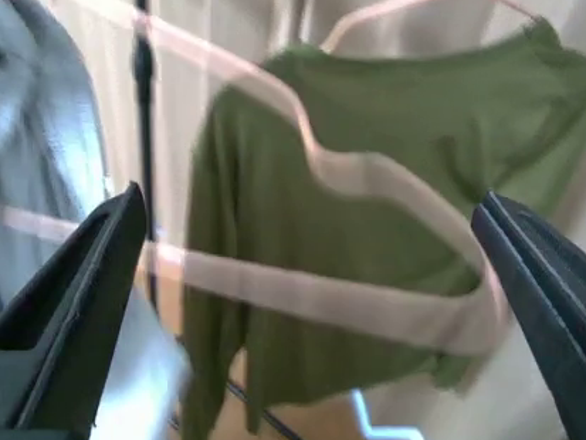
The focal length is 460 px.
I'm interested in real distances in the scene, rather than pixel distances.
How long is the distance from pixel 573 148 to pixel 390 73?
18.5 cm

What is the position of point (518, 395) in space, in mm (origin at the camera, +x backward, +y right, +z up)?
(-816, 394, -307)

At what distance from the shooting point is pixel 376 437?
41.90 inches

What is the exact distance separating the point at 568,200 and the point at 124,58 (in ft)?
2.631

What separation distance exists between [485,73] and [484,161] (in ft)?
0.273

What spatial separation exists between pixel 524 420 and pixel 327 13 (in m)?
0.778

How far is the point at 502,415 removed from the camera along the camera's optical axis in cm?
86.6

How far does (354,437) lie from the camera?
3.475 feet

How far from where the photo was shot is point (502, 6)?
50.7 centimetres

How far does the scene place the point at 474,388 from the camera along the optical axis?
2.848 ft

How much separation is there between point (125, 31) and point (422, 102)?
26.01 inches

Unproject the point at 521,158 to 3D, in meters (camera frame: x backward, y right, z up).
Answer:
(-0.449, 0.217, 0.059)

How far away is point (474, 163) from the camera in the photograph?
0.458 meters

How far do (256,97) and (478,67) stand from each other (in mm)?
200

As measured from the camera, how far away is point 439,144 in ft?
1.484

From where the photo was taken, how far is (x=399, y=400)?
3.345 feet

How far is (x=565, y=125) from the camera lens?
0.430 meters

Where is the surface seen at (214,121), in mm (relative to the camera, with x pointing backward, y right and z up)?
(-421, -72, 90)
